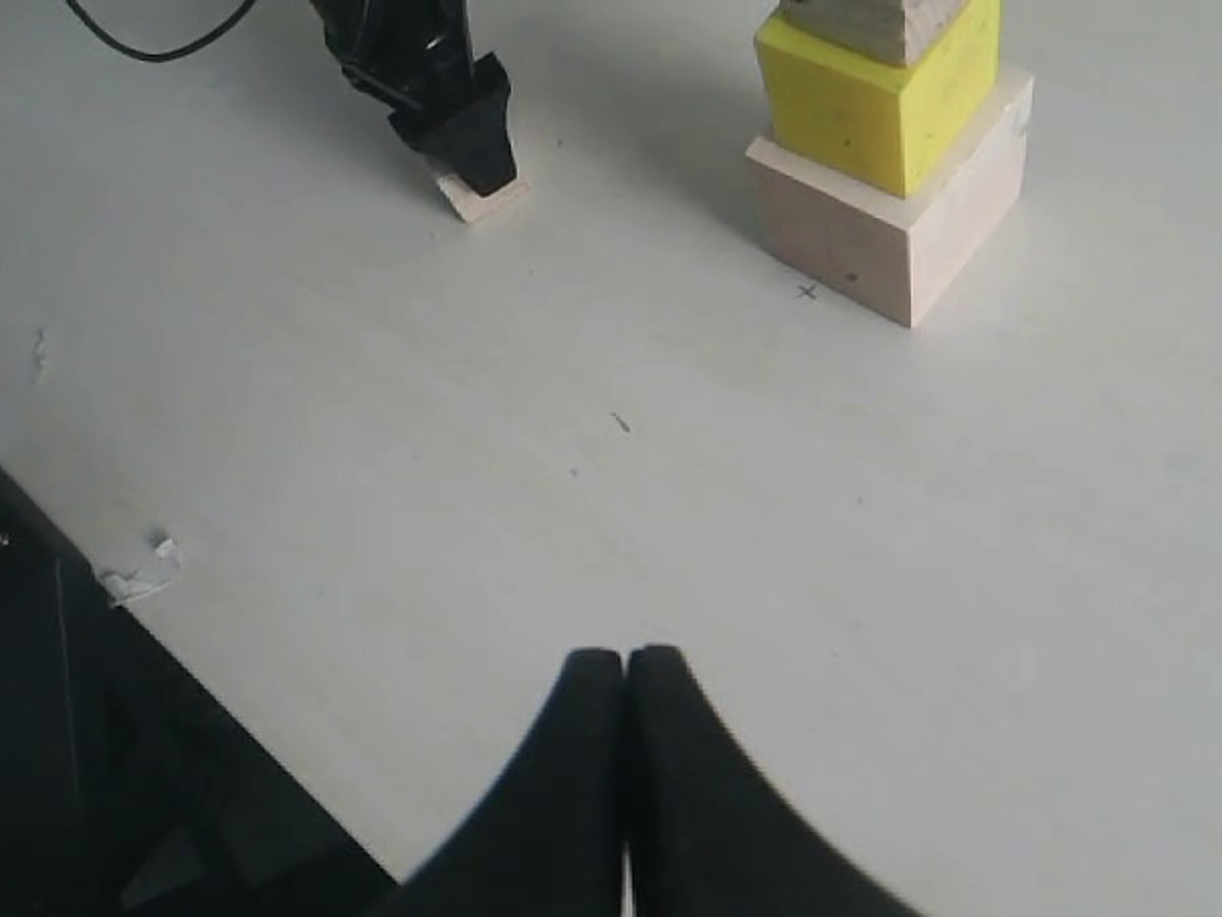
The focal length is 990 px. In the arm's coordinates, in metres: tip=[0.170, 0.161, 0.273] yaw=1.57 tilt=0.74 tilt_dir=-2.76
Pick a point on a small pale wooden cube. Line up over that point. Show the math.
Small pale wooden cube: pixel (891, 251)
Spot straight below the gripper: (841, 771)
Error right in the image ~ 0.035 m
Error up in the image ~ 0.197 m
Image right, in the arm's axes = (cos(yaw), sin(yaw)) = (cos(1.57), sin(1.57)) = (0.001, 1.000)
Image up, in the arm's axes = (-sin(yaw), cos(yaw)) = (-1.000, 0.001)
Move = error right * image right + error up * image up = 0.035 * (0.001, 1.000) + 0.197 * (-1.000, 0.001) = (-0.197, 0.035) m
New position = tip + move = (0.170, 0.161) + (-0.197, 0.035) = (-0.027, 0.196) m
Length of the move = sqrt((-0.197)**2 + 0.035**2) = 0.200 m
Lined up already (within 0.02 m)? 0.200 >= 0.02, so no
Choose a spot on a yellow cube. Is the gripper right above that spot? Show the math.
Yellow cube: pixel (879, 122)
Spot straight below the gripper: (841, 771)
Error right in the image ~ 0.034 m
Error up in the image ~ 0.214 m
Image right, in the arm's axes = (cos(yaw), sin(yaw)) = (cos(1.57), sin(1.57)) = (0.001, 1.000)
Image up, in the arm's axes = (-sin(yaw), cos(yaw)) = (-1.000, 0.001)
Move = error right * image right + error up * image up = 0.034 * (0.001, 1.000) + 0.214 * (-1.000, 0.001) = (-0.214, 0.034) m
New position = tip + move = (0.170, 0.161) + (-0.214, 0.034) = (-0.044, 0.195) m
Length of the move = sqrt((-0.214)**2 + 0.034**2) = 0.217 m
Lined up (within 0.02 m)? 0.217 >= 0.02, so no
